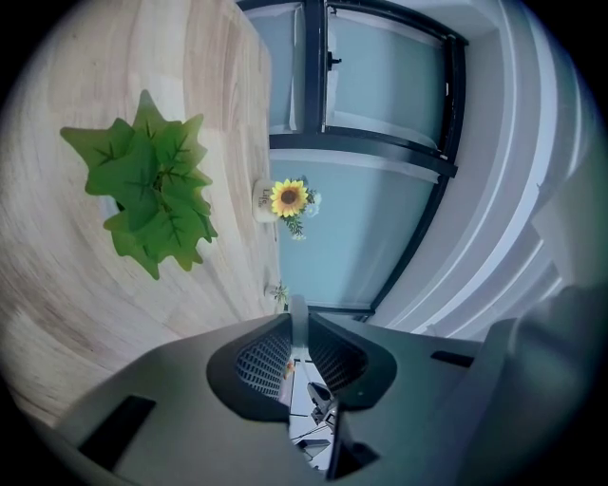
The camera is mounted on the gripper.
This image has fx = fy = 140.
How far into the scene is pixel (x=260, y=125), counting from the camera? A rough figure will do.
Approximately 33cm.
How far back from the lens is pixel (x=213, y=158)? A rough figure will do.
19cm.
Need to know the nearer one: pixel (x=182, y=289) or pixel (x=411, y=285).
The closer one is pixel (x=182, y=289).
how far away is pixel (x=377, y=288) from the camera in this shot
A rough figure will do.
The depth is 137cm.
